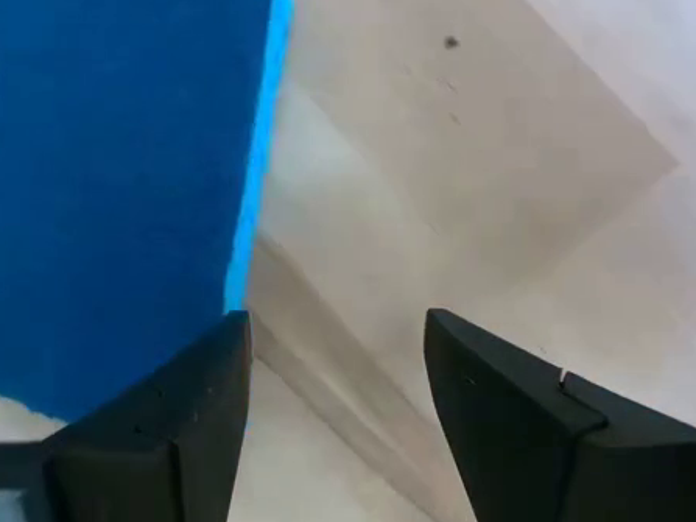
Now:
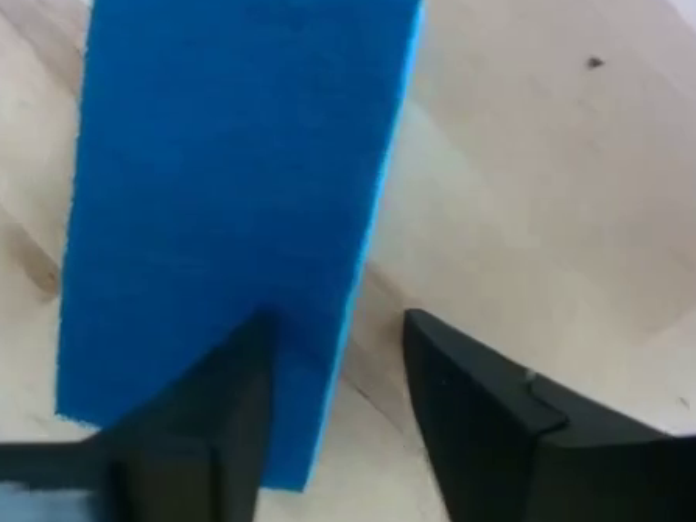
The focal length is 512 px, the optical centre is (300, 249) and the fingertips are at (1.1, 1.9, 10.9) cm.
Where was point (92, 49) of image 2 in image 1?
out of view
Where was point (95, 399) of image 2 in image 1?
[11, 376]
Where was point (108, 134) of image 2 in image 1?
[1, 120]
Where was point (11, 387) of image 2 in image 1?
out of view
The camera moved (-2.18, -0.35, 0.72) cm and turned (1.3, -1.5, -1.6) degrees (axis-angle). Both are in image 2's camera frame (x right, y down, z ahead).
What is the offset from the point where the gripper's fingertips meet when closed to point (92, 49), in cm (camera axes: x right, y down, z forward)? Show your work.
Match in image 1: out of view, so can't triangulate
Depth ≈ 10.0 cm
Right of the camera = (x - centre x) × depth / focal length = (92 - 300) × 10.0 / 512 = -4.1 cm
Down from the camera = (y - centre y) × depth / focal length = (49 - 249) × 10.0 / 512 = -3.9 cm
Offset = (right, down, depth) - fingertips = (-4.1, -3.9, 10.0) - (1.1, 1.9, 10.9) = (-5.2, -5.8, -0.9) cm
Between the fingers? no
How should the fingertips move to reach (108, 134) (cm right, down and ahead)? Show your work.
Match in image 1: (1, 120)
Lens distortion: small
Corrected for the turn = (1, 120) rotated by (-1.3, 1.5, 1.6) degrees = (24, 126)
Parallax in x = 24 - 108 = -84 px
Pixels from centre = 24 - 300 = -276 px
Depth = (focal length × move right - pixels from centre × move ahead) / parallax = (512 × (-2.18) - (-276) × 0.72) / (-84) = (-1116.16 - (-198.72)) / (-84) = -917.44 / (-84) = 10.9 cm
Right of the camera = (x - centre x) × depth / focal length = (108 - 300) × 10.9 / 512 = -4.1 cm
Down from the camera = (y - centre y) × depth / focal length = (134 - 249) × 10.9 / 512 = -2.4 cm
Offset = (right, down, depth) - fingertips = (-4.1, -2.4, 10.9) - (1.1, 1.9, 10.9) = (-5.2, -4.3, 0.0) cm
Between the fingers? no
